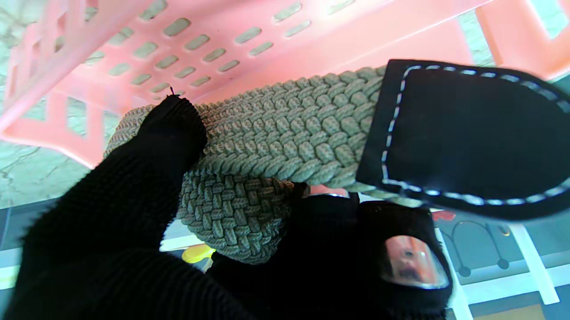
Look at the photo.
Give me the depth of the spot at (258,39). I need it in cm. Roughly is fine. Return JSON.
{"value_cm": 16}
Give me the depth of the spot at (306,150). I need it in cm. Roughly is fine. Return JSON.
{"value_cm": 8}
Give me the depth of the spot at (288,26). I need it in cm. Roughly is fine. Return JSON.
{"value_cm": 15}
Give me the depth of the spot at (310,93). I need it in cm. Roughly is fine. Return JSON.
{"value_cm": 9}
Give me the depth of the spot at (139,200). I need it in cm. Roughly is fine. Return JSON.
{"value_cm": 6}
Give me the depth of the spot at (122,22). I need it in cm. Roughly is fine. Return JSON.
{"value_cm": 8}
